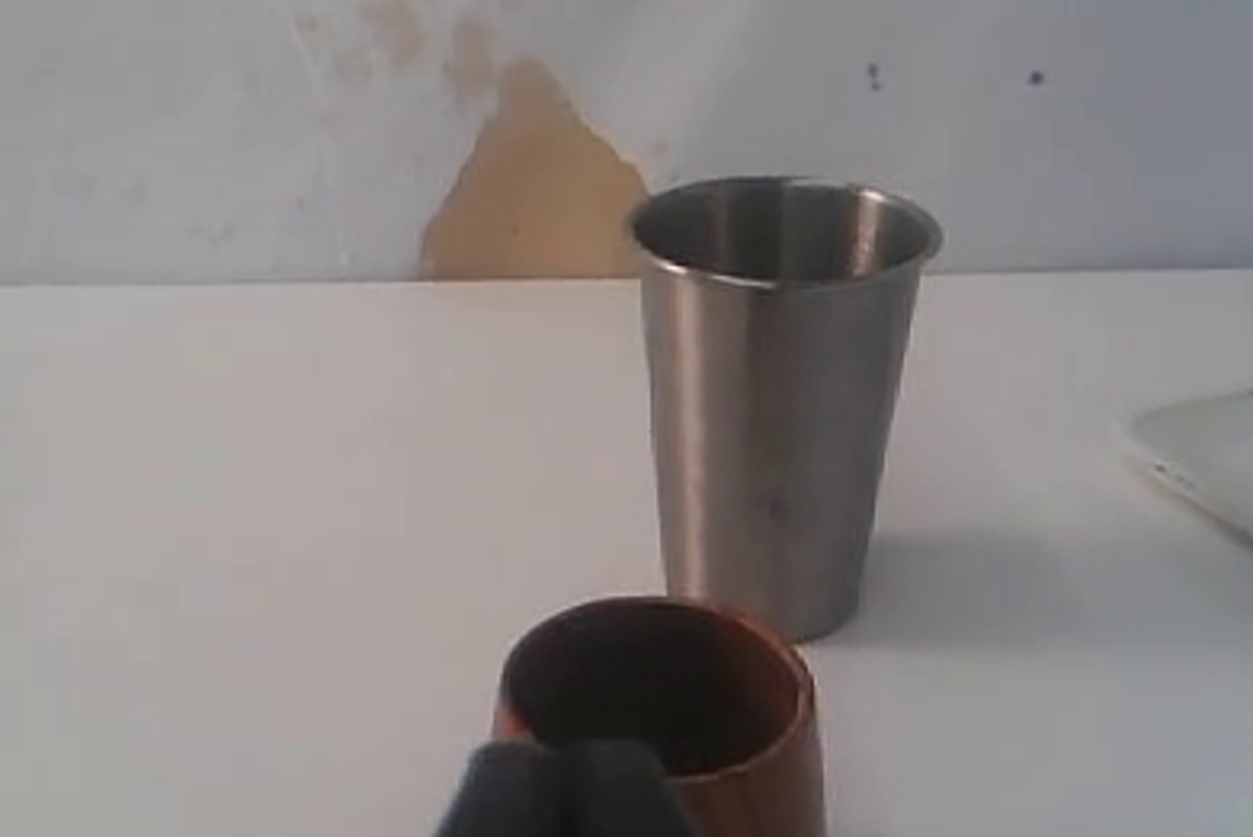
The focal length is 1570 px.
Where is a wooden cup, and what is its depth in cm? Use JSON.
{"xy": [677, 675], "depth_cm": 36.1}
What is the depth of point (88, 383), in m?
0.65
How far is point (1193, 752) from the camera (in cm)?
43.3
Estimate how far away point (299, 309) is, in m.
0.72
